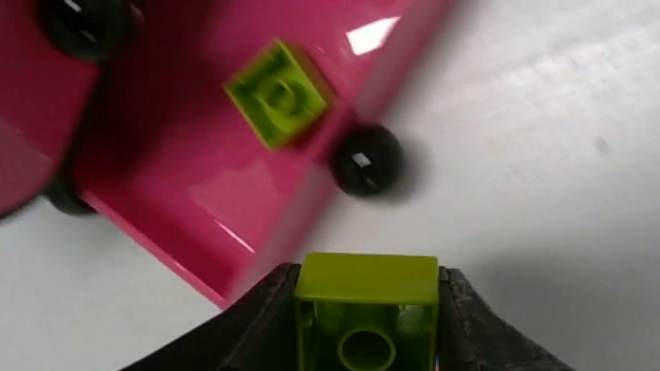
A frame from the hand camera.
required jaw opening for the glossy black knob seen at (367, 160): 3 cm
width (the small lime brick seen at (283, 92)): 3 cm
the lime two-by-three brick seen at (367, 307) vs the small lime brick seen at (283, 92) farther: The small lime brick
